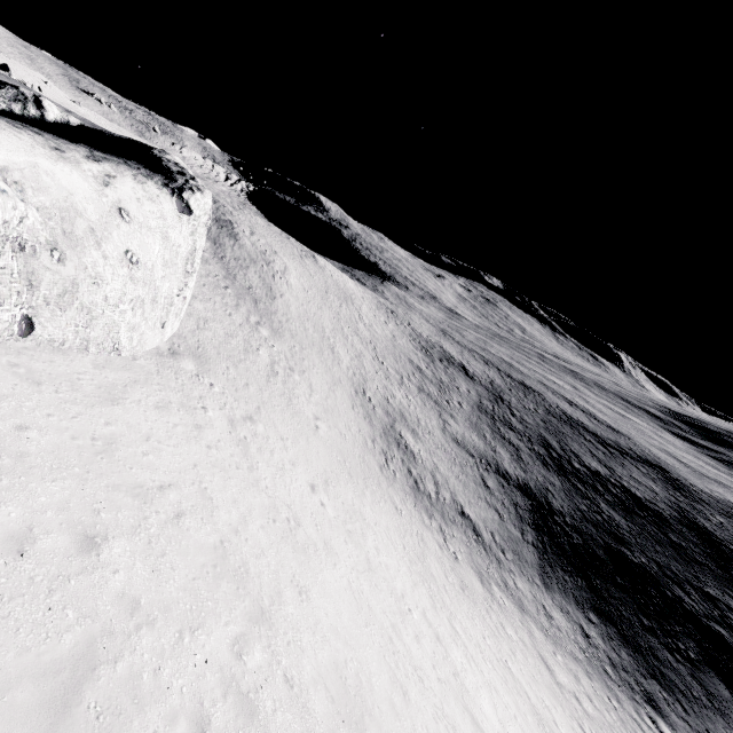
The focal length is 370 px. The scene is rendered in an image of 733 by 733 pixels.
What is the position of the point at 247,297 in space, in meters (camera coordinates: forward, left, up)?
(32.56, 10.53, 6.16)

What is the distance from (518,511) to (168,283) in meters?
40.6

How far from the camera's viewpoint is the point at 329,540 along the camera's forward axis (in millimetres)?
16000

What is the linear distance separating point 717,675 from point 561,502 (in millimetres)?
18435

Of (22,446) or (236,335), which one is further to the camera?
(236,335)

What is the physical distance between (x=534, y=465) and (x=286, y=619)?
49212 millimetres

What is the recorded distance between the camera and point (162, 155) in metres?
19.1

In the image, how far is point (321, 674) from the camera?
8914 millimetres

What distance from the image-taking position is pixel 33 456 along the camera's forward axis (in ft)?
25.3

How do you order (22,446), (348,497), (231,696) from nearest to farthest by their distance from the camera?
(231,696) < (22,446) < (348,497)

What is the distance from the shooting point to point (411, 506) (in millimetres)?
30250

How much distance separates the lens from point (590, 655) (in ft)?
92.9

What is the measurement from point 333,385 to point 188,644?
92.4 ft

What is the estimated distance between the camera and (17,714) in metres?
4.48

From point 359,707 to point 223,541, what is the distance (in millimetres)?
5299

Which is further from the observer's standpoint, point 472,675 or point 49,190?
point 472,675

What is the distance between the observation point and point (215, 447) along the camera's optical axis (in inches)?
570

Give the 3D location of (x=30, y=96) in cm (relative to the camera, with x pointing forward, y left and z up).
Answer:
(1647, 1510, 1212)

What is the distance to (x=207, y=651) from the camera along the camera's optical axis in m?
7.11

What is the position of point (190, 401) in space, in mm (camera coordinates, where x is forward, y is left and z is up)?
(15781, 7570, -1504)

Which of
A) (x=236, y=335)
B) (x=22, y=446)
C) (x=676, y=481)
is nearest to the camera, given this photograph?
(x=22, y=446)

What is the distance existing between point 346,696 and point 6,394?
35.4 feet
